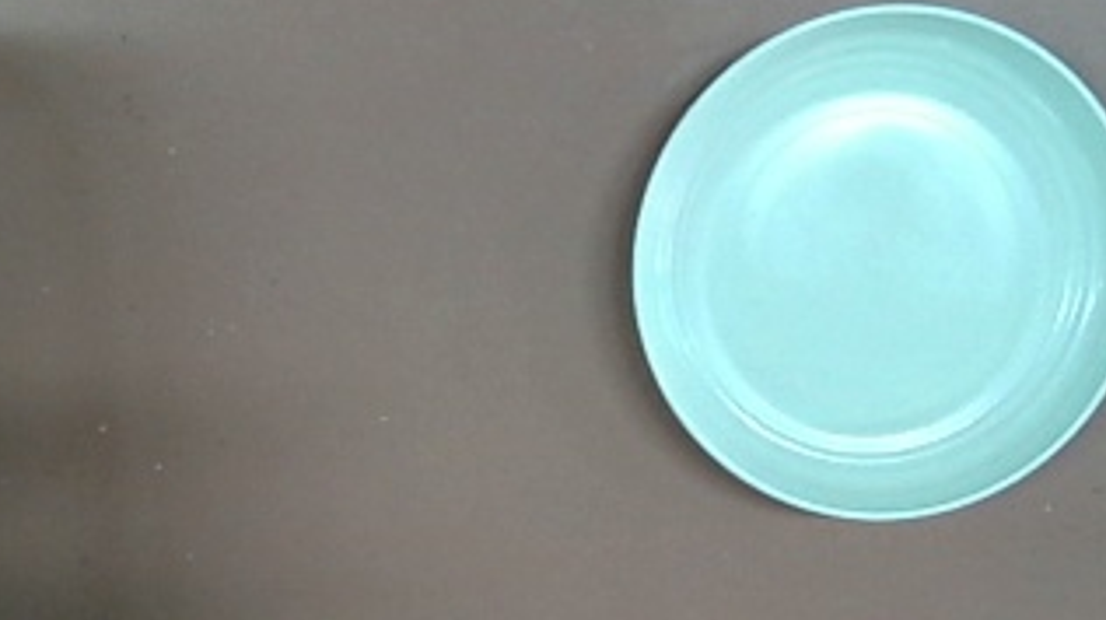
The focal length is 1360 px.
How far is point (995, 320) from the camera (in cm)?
54.1
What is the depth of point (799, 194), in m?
0.533
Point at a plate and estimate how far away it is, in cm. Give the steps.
Position in the image: (890, 257)
Opposite edges: (890, 8), (890, 516)
Size in the image = 516 - 8 = 508 px
Physical size: about 19.9 cm
Depth = focal length * physical size / size in the image = 1360 * 19.9 / 508 = 53.3 cm
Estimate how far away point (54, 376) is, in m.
0.554
